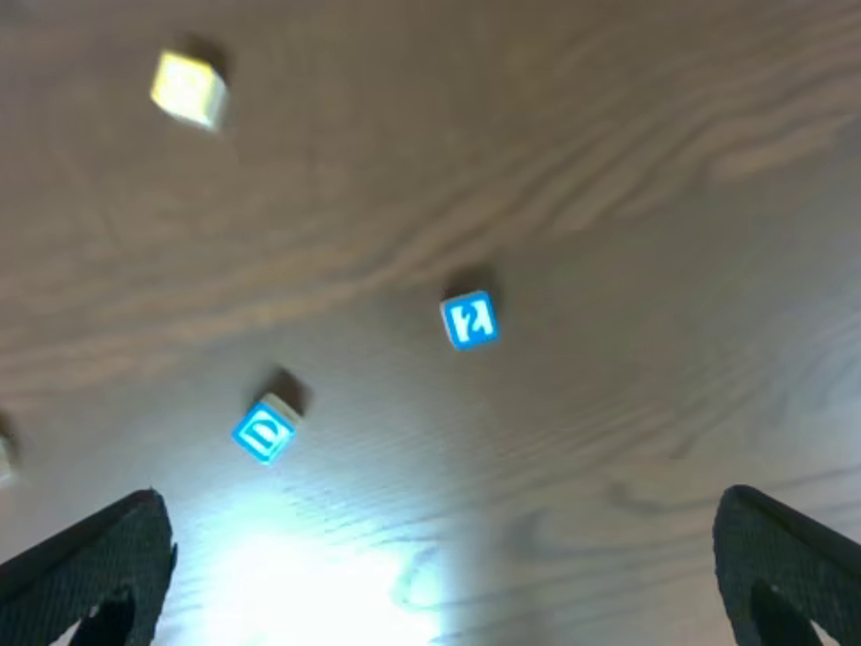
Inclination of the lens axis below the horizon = 84°
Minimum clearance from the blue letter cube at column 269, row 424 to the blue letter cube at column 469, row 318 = 11.1 centimetres
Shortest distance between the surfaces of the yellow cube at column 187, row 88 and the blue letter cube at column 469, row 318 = 18.5 centimetres
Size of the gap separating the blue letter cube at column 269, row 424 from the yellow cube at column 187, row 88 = 17.6 centimetres
